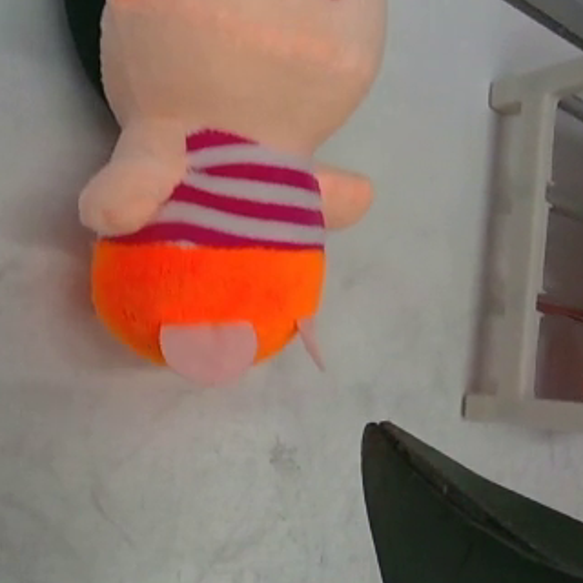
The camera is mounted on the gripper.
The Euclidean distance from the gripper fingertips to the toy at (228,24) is 4.6 inches.
